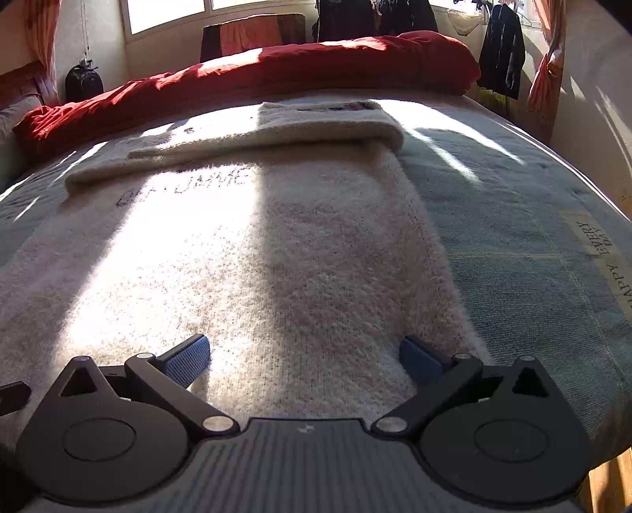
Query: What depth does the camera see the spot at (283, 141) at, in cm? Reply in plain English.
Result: It's roughly 29.8cm from the lens.
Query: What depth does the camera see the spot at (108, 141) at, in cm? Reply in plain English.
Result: It's roughly 62.4cm from the lens.
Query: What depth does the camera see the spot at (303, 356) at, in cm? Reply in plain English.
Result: It's roughly 13.5cm from the lens.
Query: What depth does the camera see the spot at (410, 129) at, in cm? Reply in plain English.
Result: It's roughly 40.5cm from the lens.
